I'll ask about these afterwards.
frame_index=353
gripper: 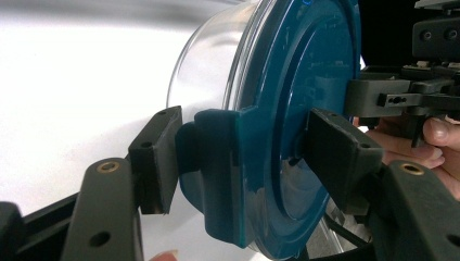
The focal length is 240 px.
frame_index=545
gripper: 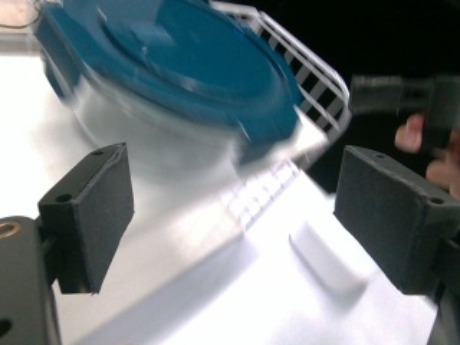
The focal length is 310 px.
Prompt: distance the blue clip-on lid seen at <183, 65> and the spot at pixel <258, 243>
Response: About 14.2 in.

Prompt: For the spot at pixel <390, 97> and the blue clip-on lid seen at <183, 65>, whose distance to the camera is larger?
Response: The spot at pixel <390, 97>.

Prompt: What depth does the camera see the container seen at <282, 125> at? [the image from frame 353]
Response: About 3.8 in.

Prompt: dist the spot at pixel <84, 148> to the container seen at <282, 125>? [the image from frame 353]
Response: About 5.0 in.

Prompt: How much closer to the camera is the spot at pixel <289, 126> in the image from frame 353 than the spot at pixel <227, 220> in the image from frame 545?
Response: 13.7 in.

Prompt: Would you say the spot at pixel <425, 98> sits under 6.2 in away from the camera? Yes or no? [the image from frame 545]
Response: No.

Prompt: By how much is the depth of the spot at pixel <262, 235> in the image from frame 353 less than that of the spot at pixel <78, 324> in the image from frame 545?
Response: 7.1 in.

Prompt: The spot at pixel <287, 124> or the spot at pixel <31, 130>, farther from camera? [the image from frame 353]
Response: The spot at pixel <31, 130>.

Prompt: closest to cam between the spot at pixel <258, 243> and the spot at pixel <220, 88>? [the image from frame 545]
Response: The spot at pixel <220, 88>.

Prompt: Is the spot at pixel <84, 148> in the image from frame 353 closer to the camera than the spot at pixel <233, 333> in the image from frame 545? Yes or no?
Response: Yes.

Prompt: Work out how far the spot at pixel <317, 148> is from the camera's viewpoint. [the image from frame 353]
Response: About 4.2 in.

